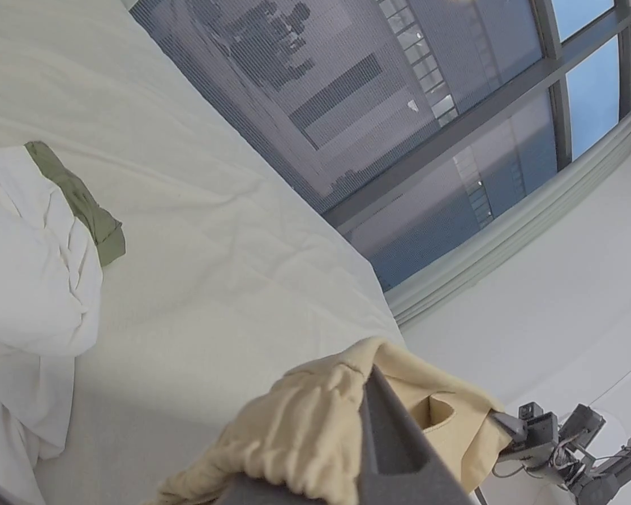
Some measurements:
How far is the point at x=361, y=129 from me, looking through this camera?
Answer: 1307 mm
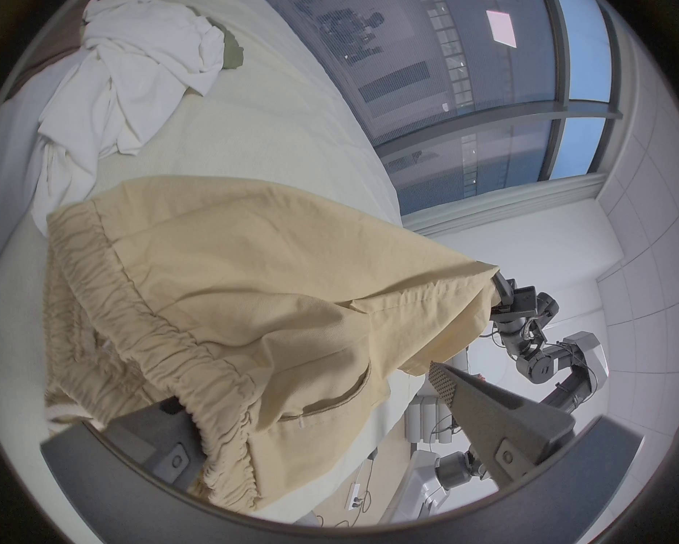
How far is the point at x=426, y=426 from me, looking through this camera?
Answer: 1800 mm
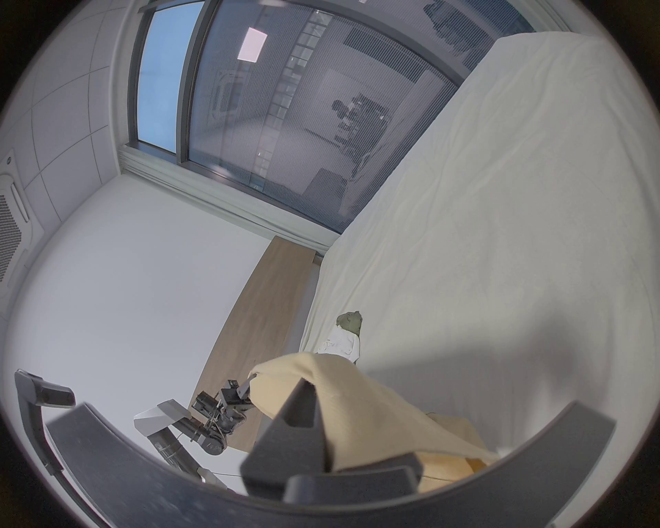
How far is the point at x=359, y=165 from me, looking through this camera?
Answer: 1116 mm
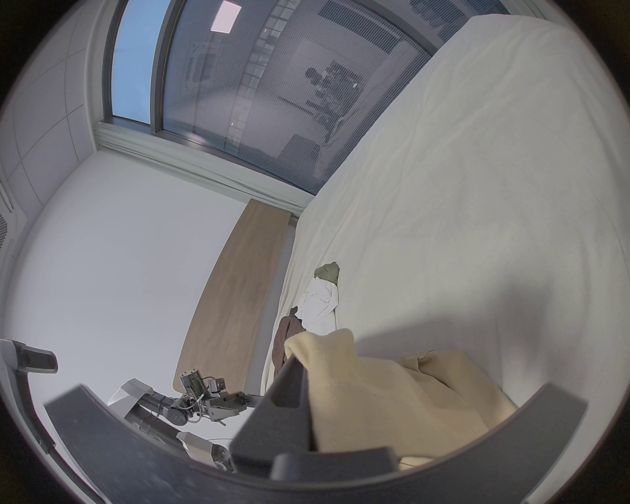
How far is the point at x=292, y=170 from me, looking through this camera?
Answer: 1343 mm
